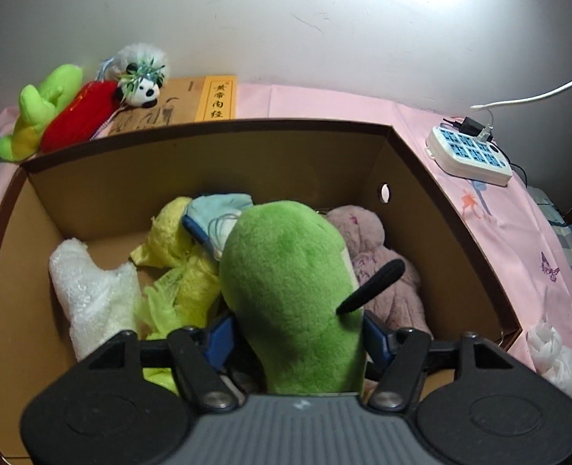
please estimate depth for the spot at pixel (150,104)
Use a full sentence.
In camera coordinates, the spot at pixel (150,104) has a depth of 36.9 centimeters.

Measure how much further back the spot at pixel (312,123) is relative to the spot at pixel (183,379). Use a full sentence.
The offset in depth of the spot at pixel (312,123) relative to the spot at pixel (183,379) is 15.2 centimeters.

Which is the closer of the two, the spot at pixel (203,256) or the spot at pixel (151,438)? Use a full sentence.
Between the spot at pixel (203,256) and the spot at pixel (151,438), the one that comes first in depth is the spot at pixel (151,438).

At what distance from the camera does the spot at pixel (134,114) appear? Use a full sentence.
The spot at pixel (134,114) lies at roughly 35.7 centimeters from the camera.

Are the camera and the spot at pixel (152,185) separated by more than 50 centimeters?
No.

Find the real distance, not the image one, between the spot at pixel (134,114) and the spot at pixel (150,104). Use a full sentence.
The actual distance between the spot at pixel (134,114) and the spot at pixel (150,104) is close to 3.0 centimeters.

